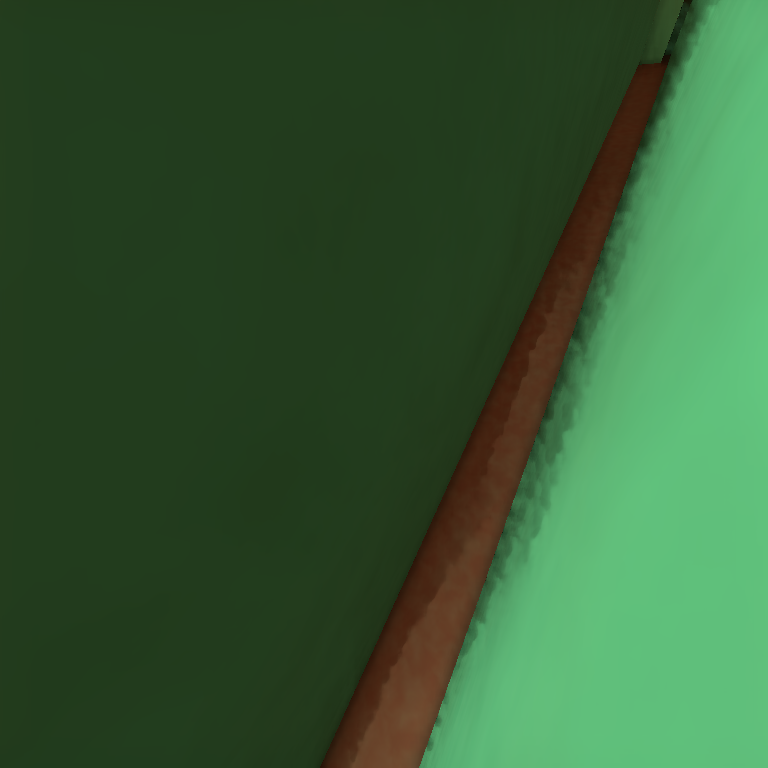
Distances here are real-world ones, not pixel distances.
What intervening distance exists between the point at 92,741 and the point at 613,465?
1.089 ft

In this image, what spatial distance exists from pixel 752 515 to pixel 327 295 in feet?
0.752

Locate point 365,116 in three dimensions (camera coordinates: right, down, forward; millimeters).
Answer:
(-12, -178, 214)

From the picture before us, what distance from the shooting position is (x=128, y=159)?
0.119m

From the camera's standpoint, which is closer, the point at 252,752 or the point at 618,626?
the point at 618,626

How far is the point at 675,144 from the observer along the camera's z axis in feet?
1.215

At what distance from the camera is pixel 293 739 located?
51.9 cm

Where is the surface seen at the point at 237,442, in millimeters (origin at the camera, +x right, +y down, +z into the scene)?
(-96, 38, 210)

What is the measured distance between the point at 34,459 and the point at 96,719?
17.9cm

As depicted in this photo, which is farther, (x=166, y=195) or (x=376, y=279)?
(x=376, y=279)

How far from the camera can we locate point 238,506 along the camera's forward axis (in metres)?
0.230

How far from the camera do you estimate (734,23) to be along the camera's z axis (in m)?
0.284

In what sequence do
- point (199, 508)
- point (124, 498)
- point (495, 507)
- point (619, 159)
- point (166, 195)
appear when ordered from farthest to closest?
point (619, 159)
point (495, 507)
point (199, 508)
point (124, 498)
point (166, 195)

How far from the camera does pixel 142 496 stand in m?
0.166

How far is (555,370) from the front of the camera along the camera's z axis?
4.054 ft

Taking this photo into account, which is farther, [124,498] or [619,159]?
[619,159]

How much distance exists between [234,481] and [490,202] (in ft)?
1.703

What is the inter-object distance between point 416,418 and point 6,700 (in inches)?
17.86

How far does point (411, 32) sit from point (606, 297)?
1.444 feet

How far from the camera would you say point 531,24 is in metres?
0.409

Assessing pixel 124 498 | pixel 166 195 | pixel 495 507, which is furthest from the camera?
pixel 495 507

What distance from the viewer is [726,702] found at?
54 millimetres

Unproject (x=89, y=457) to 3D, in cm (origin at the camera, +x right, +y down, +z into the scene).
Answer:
(-12.8, 3.2, 13.9)
